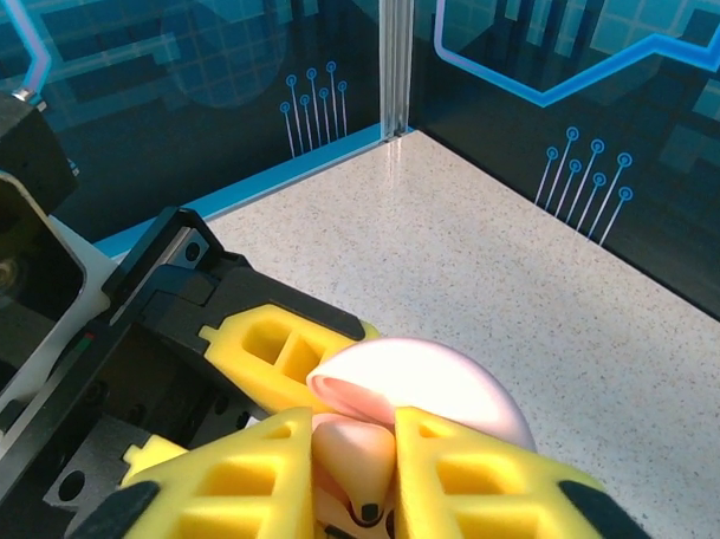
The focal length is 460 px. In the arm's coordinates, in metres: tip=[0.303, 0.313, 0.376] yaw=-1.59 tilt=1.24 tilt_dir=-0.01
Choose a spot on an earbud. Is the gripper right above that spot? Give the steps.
Earbud: at (352, 461)
Spot straight below the gripper: (354, 431)
Offset right in the picture ≈ 0.000 m
Offset up in the picture ≈ -0.007 m
Picture right, in the arm's axes = (cos(yaw), sin(yaw)) = (cos(-1.59), sin(-1.59)) = (-0.019, -1.000)
Picture up, in the arm's axes = (-sin(yaw), cos(yaw)) = (1.000, -0.019)
Move = offset right * picture right + offset up * picture up = 0.000 * (-0.019, -1.000) + (-0.007) * (1.000, -0.019) = (-0.007, 0.000) m
Target = tip + move = (0.303, 0.313) + (-0.007, 0.000) = (0.296, 0.313) m
Distance to move = sqrt((-0.007)^2 + 0.000^2) = 0.007 m
Lined up (within 0.02 m)? 0.007 < 0.02, so yes
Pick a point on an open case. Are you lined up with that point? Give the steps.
Open case: at (432, 380)
Spot straight below the gripper: (354, 431)
Offset right in the picture ≈ 0.015 m
Offset up in the picture ≈ 0.004 m
Picture right, in the arm's axes = (cos(yaw), sin(yaw)) = (cos(-1.59), sin(-1.59)) = (-0.019, -1.000)
Picture up, in the arm's axes = (-sin(yaw), cos(yaw)) = (1.000, -0.019)
Move = offset right * picture right + offset up * picture up = 0.015 * (-0.019, -1.000) + 0.004 * (1.000, -0.019) = (0.004, -0.015) m
Target = tip + move = (0.303, 0.313) + (0.004, -0.015) = (0.307, 0.298) m
Distance to move = sqrt(0.004^2 + (-0.015)^2) = 0.016 m
Lined up (within 0.02 m)? 0.016 < 0.02, so yes
